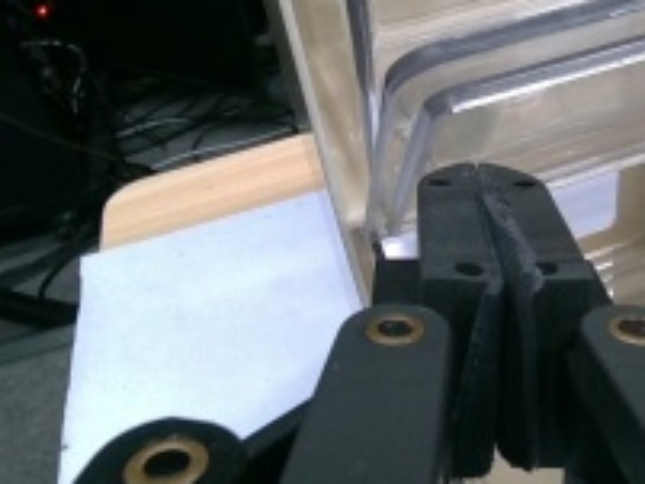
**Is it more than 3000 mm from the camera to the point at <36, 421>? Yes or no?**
no

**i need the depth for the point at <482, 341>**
around 8.4 cm

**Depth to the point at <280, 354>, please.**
around 29.7 cm

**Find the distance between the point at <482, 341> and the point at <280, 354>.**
around 21.9 cm

